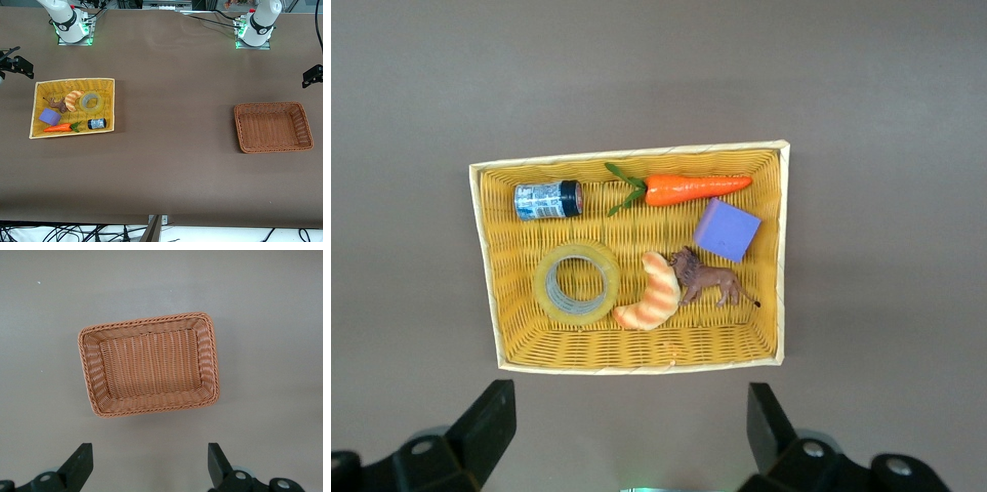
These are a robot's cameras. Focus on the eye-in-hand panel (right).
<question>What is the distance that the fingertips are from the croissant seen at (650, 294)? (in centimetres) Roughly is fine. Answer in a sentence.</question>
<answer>From the fingertips, the distance to the croissant seen at (650, 294) comes to 38 centimetres.</answer>
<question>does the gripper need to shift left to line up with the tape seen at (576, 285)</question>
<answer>yes</answer>
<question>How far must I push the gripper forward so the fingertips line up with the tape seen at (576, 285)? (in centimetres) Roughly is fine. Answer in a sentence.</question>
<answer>Ignoring sideways offset, the tape seen at (576, 285) is ahead of the fingertips along the tool axis by 41 centimetres.</answer>
